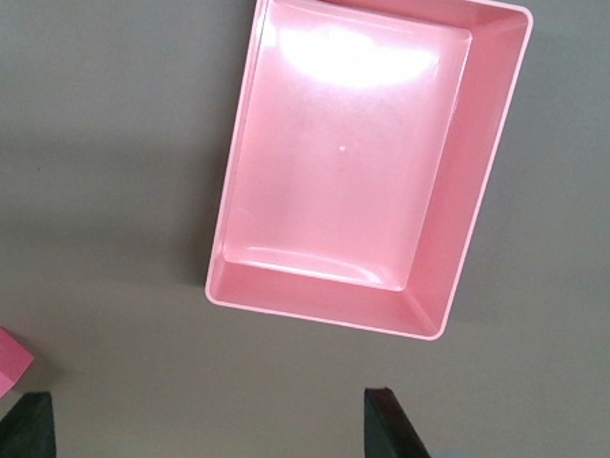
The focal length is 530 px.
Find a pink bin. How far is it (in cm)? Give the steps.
Pixel: (379, 83)
Endpoints: (235, 129), (486, 175)
Apparent size = √((486 - 235)² + (175 - 129)²) = 255 px
Real size ≈ 25.7 cm
Depth = focal length · real size / apparent size = 530 · 25.7 / 255 = 53.4 cm
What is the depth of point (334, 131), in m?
0.58
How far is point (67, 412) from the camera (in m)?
0.66
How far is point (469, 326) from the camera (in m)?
0.63
